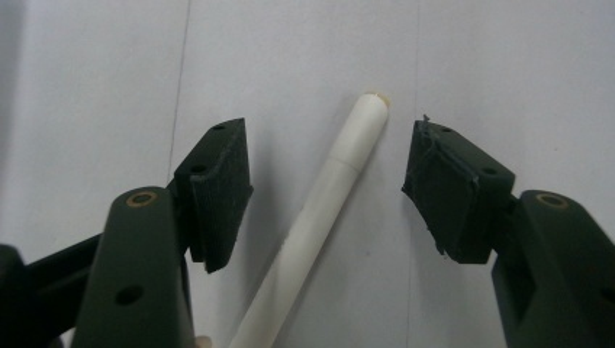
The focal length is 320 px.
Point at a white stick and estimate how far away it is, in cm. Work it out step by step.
Position in the image: (280, 286)
Endpoints: (297, 217), (328, 233)
Size in the image = √((328 - 297)² + (233 - 217)²) = 35 px
True size ≈ 1.2 cm
Distance = focal length · true size / size in the image = 320 · 1.2 / 35 = 11.0 cm
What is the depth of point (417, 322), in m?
0.114
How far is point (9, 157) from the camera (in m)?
0.116
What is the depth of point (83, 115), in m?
0.118
